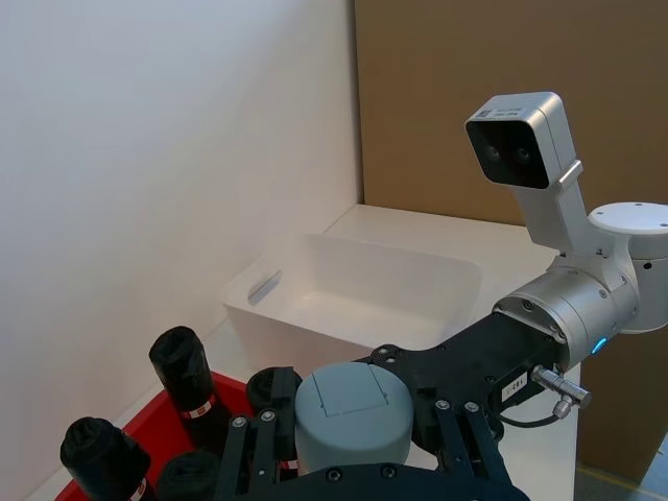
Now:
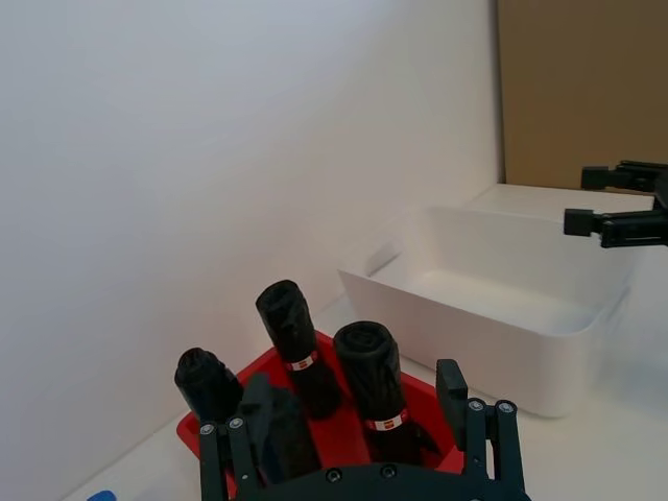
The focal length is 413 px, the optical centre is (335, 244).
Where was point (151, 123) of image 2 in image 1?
[1, 153]
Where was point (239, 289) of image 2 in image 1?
[112, 332]
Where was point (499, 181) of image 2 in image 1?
[359, 201]
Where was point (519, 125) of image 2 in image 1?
[375, 153]
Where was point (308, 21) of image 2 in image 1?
[185, 47]
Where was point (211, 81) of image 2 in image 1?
[78, 106]
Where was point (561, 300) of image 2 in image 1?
[421, 316]
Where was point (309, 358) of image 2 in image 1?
[207, 403]
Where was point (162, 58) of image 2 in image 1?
[14, 77]
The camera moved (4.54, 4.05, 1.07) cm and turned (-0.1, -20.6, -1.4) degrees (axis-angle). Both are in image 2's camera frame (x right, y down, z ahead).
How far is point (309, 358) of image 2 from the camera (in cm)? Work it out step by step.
Same point in image 1: (207, 403)
Lens distortion: small
With the camera's turn undone = (207, 403) rotated by (0.1, 20.6, 1.4) degrees = (356, 394)
Disparity in x = 356 - 309 = 47 px
Pixels from centre = 356 - 335 = 21 px
Depth = (focal length × move right - pixels from centre × move ahead) / disparity = (413 × 4.54 - 21 × 1.07) / 47 = (1875.02 - 22.47) / 47 = 1852.55 / 47 = 39.4 cm
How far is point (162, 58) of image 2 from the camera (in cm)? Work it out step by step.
Same point in image 1: (14, 77)
Lens distortion: small
With the camera's turn undone = (14, 77) rotated by (0.1, 20.6, 1.4) degrees = (210, 100)
Disparity in x = 210 - 162 = 48 px
Pixels from centre = 210 - 335 = -125 px
Depth = (focal length × move right - pixels from centre × move ahead) / disparity = (413 × 4.54 - (-125) × 1.07) / 48 = (1875.02 - (-133.75)) / 48 = 2008.77 / 48 = 41.8 cm
